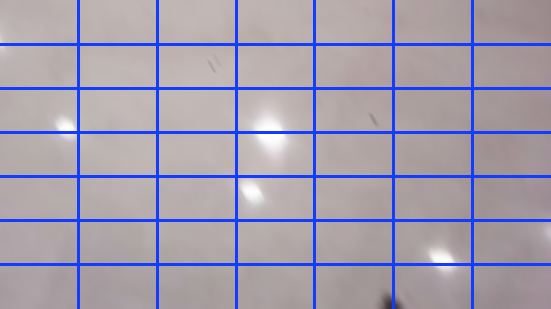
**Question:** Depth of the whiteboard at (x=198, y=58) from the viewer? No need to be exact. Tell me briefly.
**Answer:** Depth: 39 centimetres.

